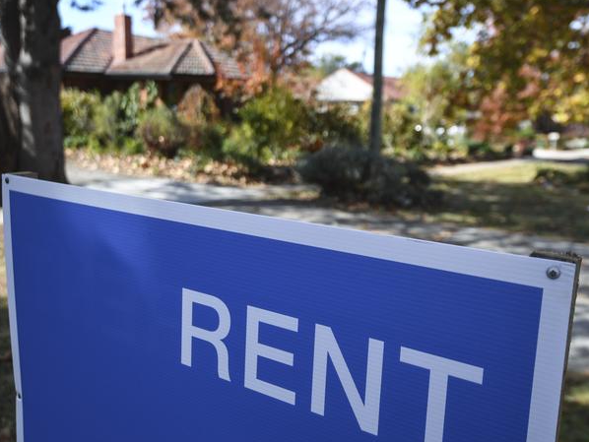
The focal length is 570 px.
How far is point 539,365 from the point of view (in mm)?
908

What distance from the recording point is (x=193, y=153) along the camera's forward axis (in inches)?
646

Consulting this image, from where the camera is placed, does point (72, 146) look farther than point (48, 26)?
Yes

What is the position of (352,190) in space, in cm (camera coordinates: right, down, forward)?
(118, -63, 1172)

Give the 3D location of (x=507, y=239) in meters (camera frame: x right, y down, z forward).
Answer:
(3.19, 0.28, 8.56)

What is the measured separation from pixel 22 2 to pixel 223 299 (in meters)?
7.96

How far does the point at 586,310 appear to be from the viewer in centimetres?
537

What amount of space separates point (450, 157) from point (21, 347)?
26007 mm

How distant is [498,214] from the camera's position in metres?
11.2

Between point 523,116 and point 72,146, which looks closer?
point 72,146

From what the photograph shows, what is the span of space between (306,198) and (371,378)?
35.8 feet

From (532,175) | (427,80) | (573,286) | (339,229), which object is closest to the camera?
(573,286)

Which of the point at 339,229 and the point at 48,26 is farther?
the point at 48,26

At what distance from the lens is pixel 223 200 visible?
36.5ft

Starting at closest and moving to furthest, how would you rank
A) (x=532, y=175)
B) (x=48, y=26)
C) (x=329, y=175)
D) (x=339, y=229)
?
(x=339, y=229) → (x=48, y=26) → (x=329, y=175) → (x=532, y=175)

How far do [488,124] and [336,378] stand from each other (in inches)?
1111

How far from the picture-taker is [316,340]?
3.71 ft

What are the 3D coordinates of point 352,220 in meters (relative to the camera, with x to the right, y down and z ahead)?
(0.97, -0.02, 9.60)

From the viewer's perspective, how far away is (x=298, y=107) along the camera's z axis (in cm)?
1705

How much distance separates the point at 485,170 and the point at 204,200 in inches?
573

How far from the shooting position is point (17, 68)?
8.04 metres

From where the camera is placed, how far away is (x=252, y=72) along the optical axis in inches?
910

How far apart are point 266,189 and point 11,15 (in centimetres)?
661
